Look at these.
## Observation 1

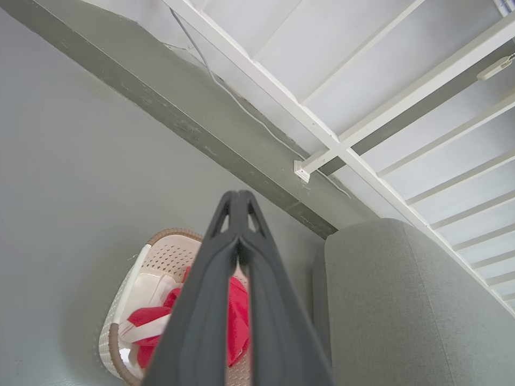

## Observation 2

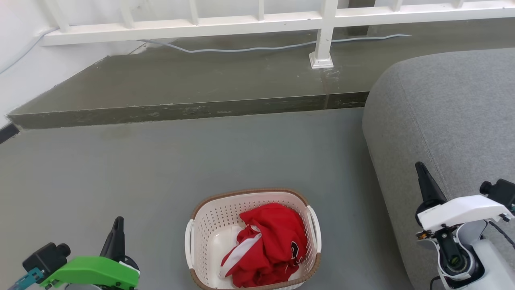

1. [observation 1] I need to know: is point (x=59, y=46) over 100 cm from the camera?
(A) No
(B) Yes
A
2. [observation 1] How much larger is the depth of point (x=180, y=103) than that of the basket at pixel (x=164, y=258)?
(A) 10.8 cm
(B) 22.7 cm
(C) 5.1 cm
B
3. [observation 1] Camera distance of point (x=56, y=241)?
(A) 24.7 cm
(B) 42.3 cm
B
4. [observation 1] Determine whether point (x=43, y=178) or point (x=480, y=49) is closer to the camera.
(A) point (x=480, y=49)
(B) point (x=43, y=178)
B
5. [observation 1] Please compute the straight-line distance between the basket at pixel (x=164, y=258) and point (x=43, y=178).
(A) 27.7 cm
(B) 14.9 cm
A
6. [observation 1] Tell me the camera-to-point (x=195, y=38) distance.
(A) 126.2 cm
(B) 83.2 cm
B
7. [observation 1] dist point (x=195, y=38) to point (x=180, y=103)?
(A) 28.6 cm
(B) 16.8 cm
A
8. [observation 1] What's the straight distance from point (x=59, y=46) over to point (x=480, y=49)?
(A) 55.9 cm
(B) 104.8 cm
B
